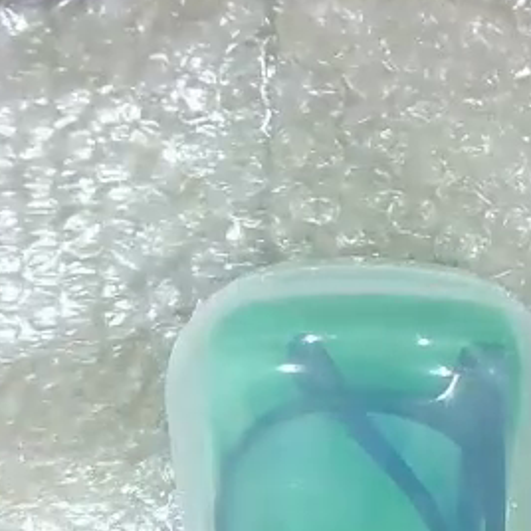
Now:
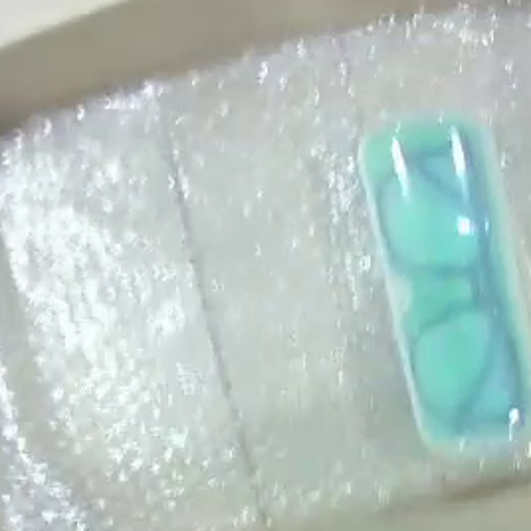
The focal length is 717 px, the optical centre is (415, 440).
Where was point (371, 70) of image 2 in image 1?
[316, 92]
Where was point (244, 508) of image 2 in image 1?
out of view
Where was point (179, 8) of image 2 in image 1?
out of view
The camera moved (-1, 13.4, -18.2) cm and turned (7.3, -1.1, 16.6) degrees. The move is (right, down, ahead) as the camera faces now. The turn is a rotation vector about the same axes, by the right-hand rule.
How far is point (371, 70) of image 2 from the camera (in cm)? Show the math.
In image 1: (316, 92)
Lens distortion: too large to triangulate
Depth by eye ≈ 30.6 cm
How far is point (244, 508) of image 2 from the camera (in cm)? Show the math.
In image 1: out of view, so can't triangulate
Depth by eye ≈ 35.1 cm
